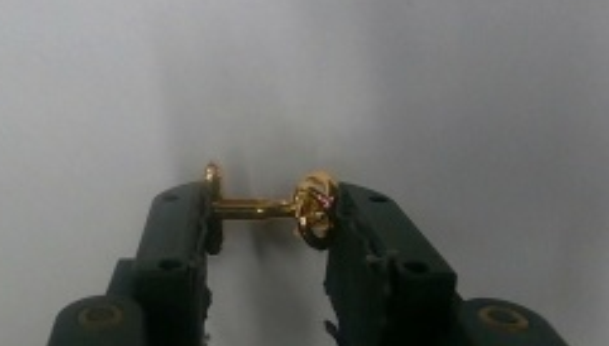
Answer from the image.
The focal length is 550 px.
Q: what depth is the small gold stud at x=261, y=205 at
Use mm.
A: 108
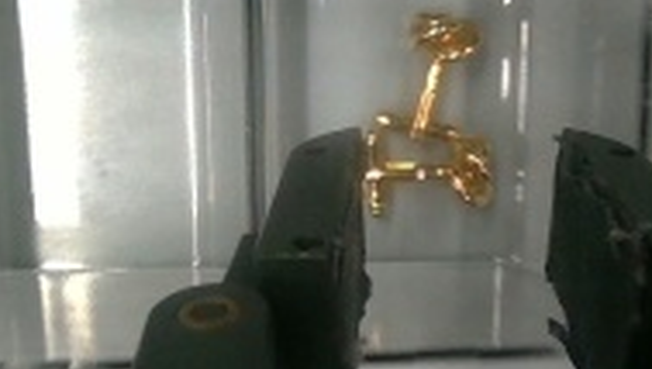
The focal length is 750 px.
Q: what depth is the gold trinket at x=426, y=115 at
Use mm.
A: 149
